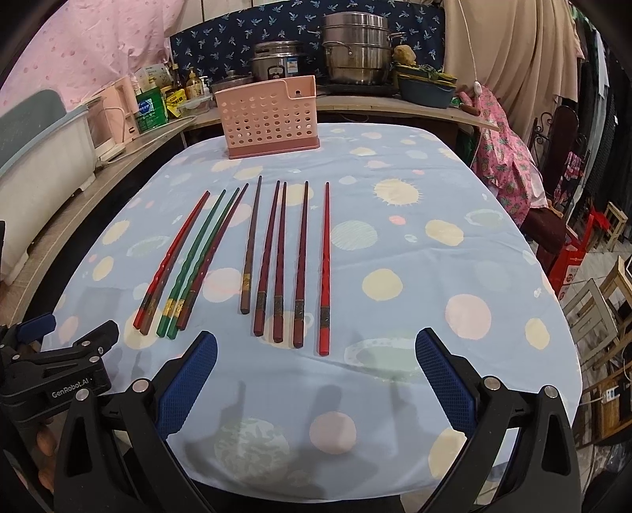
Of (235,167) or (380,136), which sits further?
(380,136)

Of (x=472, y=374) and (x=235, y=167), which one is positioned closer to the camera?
(x=472, y=374)

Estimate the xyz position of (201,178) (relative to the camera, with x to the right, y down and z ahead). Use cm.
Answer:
(-21.1, -15.7, 39.0)

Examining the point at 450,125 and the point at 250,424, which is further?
the point at 450,125

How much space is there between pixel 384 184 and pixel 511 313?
235mm

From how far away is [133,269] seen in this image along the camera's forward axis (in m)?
0.248

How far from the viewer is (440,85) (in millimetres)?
592

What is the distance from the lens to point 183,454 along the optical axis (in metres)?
0.115

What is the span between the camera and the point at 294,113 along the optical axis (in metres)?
0.381

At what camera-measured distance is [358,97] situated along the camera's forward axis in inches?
29.05

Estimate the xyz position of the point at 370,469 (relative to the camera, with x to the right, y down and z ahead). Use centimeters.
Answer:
(3.3, 12.8, 11.0)

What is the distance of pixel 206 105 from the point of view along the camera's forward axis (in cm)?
74.1

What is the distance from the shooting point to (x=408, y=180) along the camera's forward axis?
0.329 m

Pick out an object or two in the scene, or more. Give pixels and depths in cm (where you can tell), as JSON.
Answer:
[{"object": "pale blue cloth", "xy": [394, 237], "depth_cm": 24.8}, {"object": "stainless steel stacked steamer pot", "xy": [356, 51]}, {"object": "pink perforated plastic utensil holder", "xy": [270, 118], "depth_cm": 38.4}]

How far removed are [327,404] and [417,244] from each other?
17.8 cm

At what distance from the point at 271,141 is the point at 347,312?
372mm

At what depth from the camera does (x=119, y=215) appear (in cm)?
35.0

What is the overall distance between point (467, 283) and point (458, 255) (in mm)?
37
